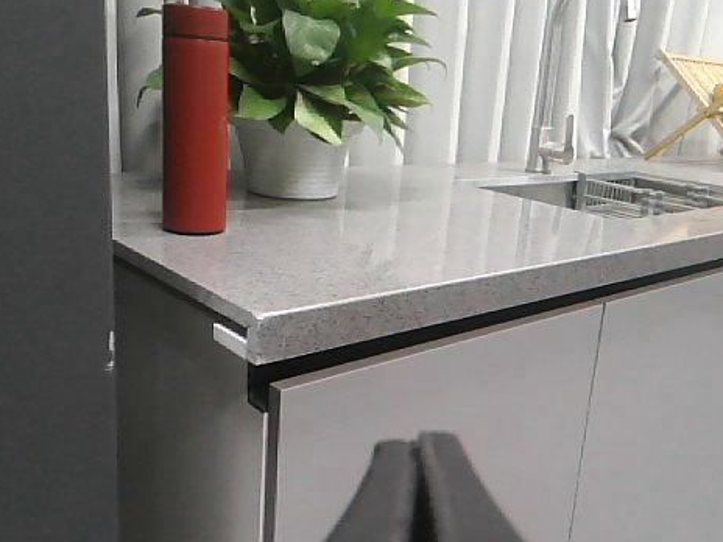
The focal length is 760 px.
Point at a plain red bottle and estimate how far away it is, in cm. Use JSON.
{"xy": [197, 120], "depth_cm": 82.0}
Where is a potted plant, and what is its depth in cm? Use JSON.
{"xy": [296, 67], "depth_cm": 100.1}
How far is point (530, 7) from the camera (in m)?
1.72
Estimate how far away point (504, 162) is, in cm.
174.5
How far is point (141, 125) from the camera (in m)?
1.22
